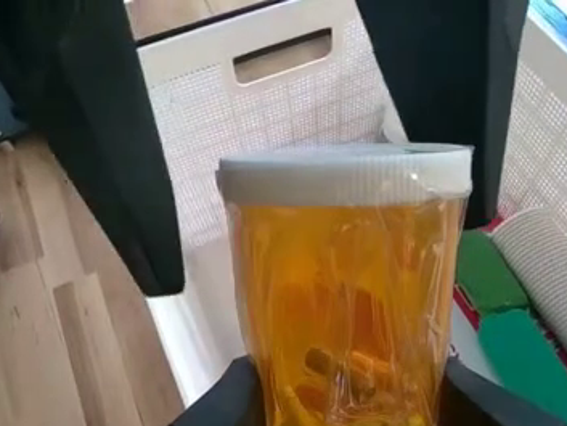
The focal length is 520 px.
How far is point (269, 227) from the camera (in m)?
0.090
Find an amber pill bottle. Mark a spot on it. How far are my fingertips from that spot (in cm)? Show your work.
Where the fingertips would meet: at (363, 375), depth ≈ 10.9 cm
Amber pill bottle: at (346, 322), depth ≈ 9.3 cm
Ahead = object depth - fingertip depth = 9.3 - 10.9 = -1.6 cm
Right of the fingertips ≈ -0.5 cm
Down from the fingertips ≈ -1.2 cm
Total distance = √(ahead² + right² + down²) = √((-1.6)² + (-0.5)² + (-1.2)²) = 2.1 cm
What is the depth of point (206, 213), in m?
0.493
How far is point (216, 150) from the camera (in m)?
0.434
